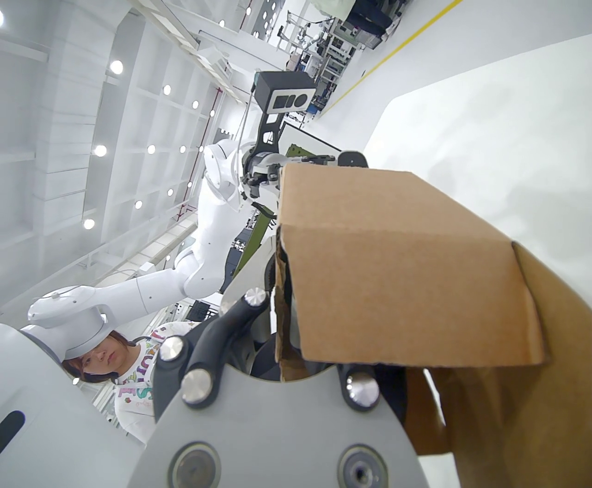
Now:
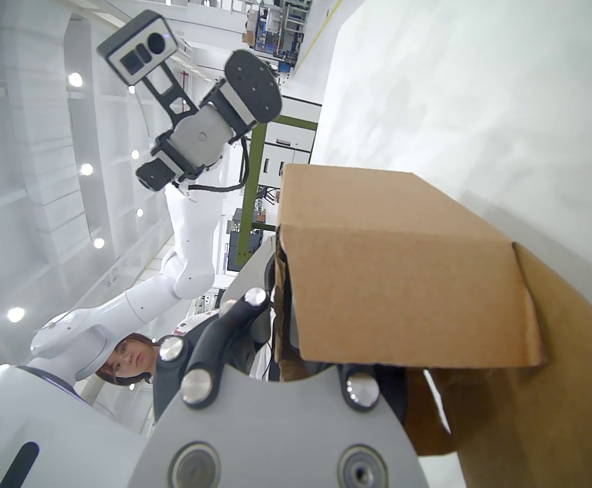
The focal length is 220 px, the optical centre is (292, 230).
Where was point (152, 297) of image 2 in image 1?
[164, 291]
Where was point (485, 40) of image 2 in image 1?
[522, 156]
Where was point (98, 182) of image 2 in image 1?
[108, 165]
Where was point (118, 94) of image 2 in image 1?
[152, 91]
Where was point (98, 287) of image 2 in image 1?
[73, 268]
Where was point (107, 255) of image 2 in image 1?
[93, 238]
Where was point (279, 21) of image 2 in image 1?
[317, 69]
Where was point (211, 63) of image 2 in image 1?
[245, 87]
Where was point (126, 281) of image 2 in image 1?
[103, 268]
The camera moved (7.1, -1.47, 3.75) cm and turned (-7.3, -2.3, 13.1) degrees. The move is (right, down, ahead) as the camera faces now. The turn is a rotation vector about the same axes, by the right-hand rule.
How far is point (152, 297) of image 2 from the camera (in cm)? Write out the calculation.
Same point in image 1: (164, 291)
Lens distortion: small
With the camera's turn undone = (164, 291) rotated by (7.3, 2.3, -13.1) degrees = (193, 286)
Disparity in x = 193 − 152 = 41 px
Pixels from centre = 193 − 292 = -99 px
Depth = (focal length × move right − pixels from centre × move ahead) ÷ disparity = (220 × 7.1 − (-99) × 3.75) ÷ 41 = (1562 − (-371.25)) ÷ 41 = 1933.25 ÷ 41 = 47.2 cm
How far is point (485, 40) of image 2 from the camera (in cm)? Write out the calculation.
Same point in image 1: (522, 156)
Lens distortion: too large to triangulate
Depth ≈ 12.6 cm
